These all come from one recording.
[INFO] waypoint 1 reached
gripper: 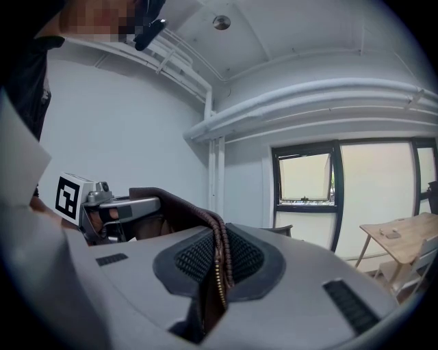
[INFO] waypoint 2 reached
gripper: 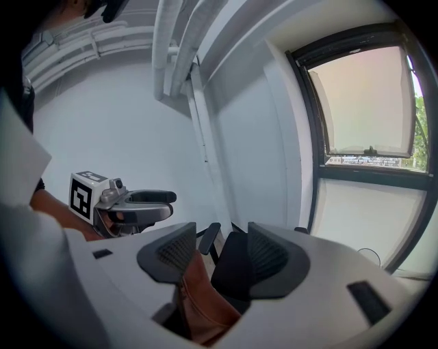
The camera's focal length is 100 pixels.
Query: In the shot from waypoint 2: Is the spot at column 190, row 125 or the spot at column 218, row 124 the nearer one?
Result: The spot at column 218, row 124
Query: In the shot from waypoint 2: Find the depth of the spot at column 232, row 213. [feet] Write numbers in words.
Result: Five feet
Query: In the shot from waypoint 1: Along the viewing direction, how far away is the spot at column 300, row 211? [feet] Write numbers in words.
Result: Four feet
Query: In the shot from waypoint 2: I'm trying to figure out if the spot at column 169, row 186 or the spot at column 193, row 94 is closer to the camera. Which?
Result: The spot at column 193, row 94
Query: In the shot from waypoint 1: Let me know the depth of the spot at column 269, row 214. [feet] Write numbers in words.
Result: Four feet
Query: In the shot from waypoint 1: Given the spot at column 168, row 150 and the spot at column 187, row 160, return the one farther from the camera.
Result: The spot at column 187, row 160
